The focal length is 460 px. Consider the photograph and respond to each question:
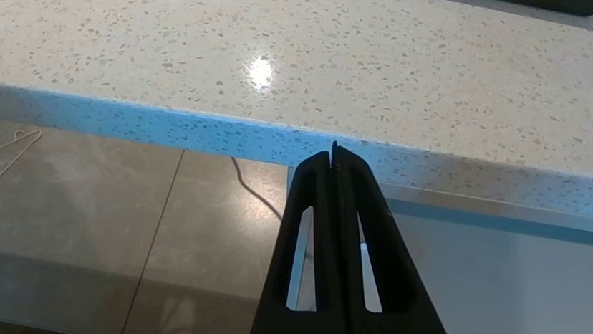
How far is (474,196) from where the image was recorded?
24.3 centimetres

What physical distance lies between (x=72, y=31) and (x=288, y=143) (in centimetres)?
15.1

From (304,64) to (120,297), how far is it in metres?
1.023

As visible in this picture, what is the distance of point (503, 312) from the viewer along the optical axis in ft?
1.667

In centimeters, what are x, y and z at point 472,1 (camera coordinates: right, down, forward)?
(11.0, -10.3, 28.7)

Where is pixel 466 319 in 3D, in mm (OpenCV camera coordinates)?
(190, 170, 502)

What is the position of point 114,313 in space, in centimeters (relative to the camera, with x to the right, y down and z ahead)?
(-43.9, 35.5, 108.7)

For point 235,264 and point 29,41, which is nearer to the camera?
point 29,41

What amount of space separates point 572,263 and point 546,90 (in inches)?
15.49

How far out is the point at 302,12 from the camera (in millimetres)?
282

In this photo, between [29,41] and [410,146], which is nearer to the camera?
[410,146]

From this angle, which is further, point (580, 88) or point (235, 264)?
point (235, 264)

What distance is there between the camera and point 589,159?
22.5cm

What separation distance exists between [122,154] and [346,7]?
1.106m

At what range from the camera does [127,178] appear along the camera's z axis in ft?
4.077

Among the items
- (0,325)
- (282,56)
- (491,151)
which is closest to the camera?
(491,151)

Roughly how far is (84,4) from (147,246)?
0.960 meters

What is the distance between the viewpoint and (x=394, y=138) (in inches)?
9.08

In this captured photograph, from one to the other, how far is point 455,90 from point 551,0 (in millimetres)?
96

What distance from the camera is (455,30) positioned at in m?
0.273

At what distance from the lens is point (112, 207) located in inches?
47.52

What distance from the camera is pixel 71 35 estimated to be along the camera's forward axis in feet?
0.894

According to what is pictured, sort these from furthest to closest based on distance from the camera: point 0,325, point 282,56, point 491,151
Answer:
point 0,325 > point 282,56 > point 491,151
